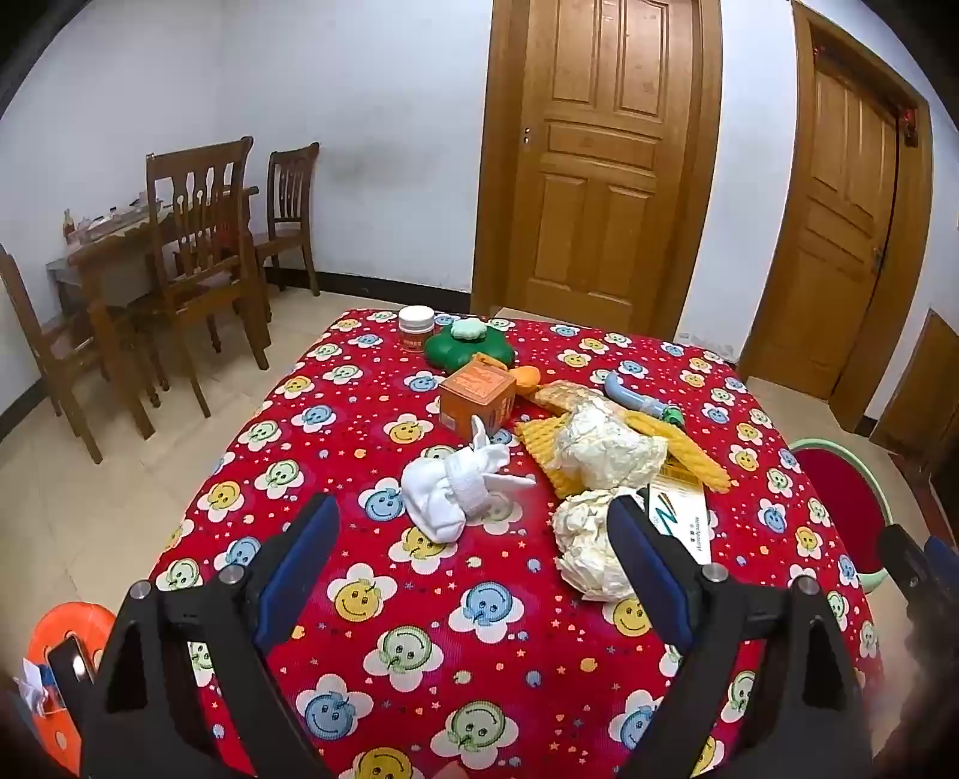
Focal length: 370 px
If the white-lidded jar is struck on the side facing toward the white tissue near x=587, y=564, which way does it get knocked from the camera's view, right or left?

Left

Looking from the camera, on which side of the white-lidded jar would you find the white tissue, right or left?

Right

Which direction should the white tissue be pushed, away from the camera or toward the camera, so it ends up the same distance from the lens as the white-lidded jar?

Away from the camera

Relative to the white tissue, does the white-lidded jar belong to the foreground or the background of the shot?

The background

